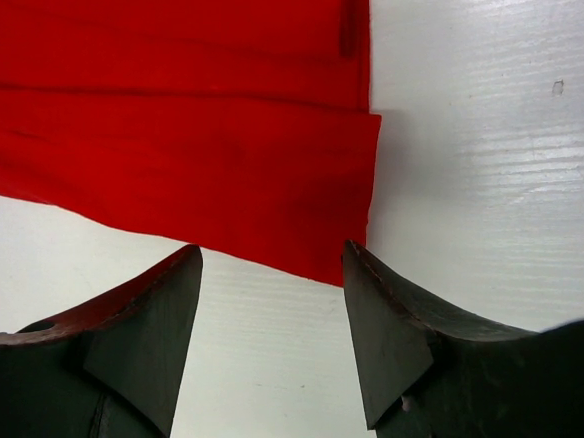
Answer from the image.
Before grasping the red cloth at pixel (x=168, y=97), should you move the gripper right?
No.

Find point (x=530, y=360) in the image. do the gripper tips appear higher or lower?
Higher.

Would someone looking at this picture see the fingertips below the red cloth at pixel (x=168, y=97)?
Yes.

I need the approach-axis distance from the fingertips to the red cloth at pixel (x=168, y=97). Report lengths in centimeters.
7.4 cm.

